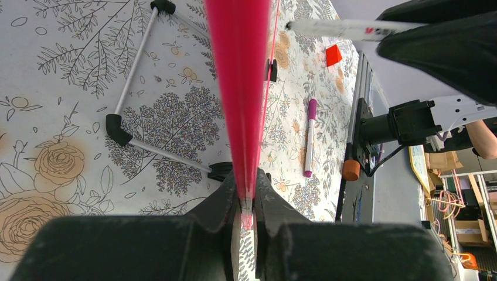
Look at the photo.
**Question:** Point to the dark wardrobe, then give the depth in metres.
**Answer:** No dark wardrobe in view, so I can't say.

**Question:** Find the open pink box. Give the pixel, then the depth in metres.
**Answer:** I can't tell, because I don't see any open pink box.

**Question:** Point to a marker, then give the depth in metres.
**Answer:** (346, 27), 0.127m

